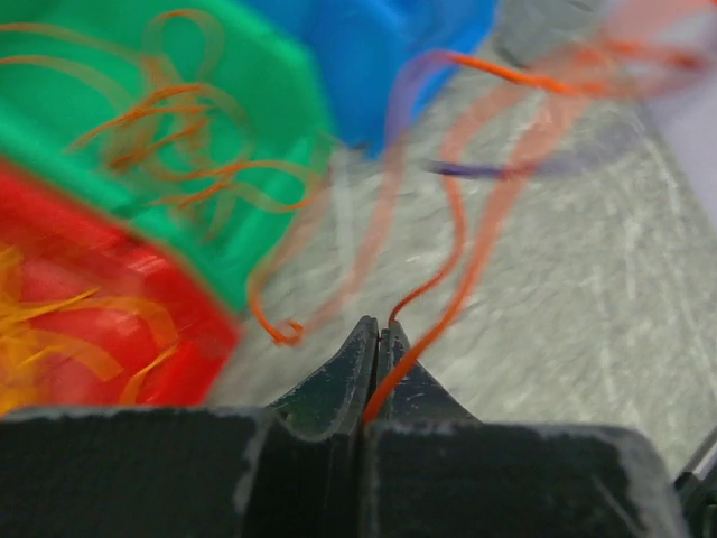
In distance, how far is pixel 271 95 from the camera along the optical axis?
266 millimetres

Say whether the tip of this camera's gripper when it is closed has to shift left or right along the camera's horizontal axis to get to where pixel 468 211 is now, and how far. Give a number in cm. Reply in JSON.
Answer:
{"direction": "right", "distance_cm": 7.7}

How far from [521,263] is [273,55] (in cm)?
23.4

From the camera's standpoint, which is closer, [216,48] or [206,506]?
[206,506]

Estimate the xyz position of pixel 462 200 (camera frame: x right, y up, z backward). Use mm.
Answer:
(80, 53, -364)

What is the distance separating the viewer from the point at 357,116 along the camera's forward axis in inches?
11.65

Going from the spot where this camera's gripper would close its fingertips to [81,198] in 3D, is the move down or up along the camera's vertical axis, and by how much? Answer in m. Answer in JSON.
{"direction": "up", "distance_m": 0.044}

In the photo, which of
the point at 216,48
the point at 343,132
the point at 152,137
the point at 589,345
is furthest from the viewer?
the point at 589,345

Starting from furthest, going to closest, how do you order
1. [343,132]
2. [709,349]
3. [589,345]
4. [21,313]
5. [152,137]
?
[709,349], [589,345], [343,132], [152,137], [21,313]

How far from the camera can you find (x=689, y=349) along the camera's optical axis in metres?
0.422

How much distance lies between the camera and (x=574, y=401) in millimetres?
349

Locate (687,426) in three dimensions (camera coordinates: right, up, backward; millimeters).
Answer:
(285, -137, -390)

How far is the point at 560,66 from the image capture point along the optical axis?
0.472m

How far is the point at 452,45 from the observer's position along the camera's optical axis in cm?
33.1

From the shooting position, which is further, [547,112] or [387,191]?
[547,112]

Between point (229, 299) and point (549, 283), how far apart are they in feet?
0.843

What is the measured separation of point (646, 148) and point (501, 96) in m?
0.200

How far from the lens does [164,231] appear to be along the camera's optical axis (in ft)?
0.636

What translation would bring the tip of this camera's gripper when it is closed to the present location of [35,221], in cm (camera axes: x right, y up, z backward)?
(-12.4, 3.6, -3.6)

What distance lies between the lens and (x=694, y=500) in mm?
359

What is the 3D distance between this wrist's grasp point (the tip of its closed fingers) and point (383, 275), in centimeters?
16.9

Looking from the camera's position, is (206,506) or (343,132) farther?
(343,132)

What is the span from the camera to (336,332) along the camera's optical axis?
293mm

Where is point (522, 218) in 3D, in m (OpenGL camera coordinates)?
(0.135, 0.042, -0.385)

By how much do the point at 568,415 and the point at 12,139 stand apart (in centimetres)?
35.6

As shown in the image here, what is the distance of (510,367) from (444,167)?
0.513 ft

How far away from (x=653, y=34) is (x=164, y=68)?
534 mm
